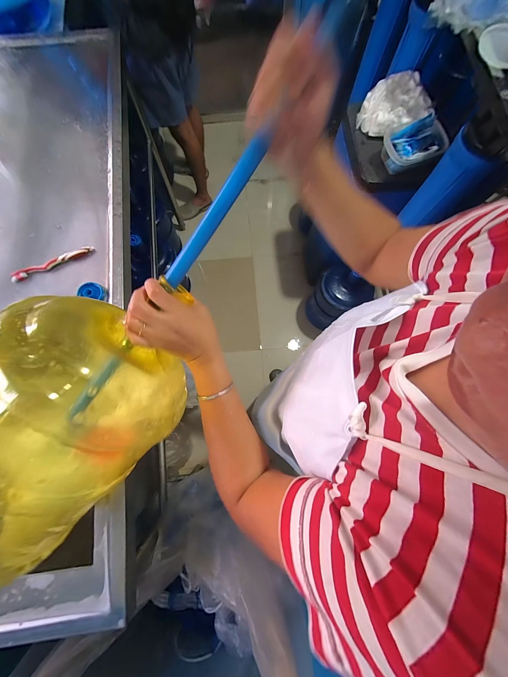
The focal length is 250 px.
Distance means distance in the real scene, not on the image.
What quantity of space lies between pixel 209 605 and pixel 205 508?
19.3 centimetres

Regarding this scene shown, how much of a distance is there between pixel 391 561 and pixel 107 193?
2.769 feet

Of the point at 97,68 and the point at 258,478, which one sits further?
the point at 97,68

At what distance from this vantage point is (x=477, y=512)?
0.144 metres

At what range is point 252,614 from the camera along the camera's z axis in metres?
0.481

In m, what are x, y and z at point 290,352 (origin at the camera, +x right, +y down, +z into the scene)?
(0.216, 0.081, 1.460)

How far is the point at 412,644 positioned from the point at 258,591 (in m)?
0.544

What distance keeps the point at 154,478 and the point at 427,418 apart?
0.835 m

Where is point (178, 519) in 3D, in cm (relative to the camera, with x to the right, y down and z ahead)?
(-21.1, 50.6, 68.8)

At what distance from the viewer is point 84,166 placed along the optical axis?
657 millimetres

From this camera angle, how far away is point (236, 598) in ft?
1.632

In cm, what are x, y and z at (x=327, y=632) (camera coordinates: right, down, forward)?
(5.6, 22.4, 18.7)

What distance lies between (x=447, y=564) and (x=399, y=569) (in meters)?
0.026

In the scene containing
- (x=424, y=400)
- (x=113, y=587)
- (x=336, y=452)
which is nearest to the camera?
(x=424, y=400)

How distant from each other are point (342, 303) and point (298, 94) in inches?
38.57

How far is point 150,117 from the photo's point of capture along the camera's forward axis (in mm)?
1119

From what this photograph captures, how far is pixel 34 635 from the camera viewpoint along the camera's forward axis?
1.424ft

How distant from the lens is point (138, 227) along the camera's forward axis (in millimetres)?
1111

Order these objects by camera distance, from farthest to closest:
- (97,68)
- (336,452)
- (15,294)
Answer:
(97,68) → (15,294) → (336,452)

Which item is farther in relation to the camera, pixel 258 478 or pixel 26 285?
pixel 26 285

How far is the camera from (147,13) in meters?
0.797

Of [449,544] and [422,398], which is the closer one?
[449,544]

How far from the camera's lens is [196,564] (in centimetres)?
58.4
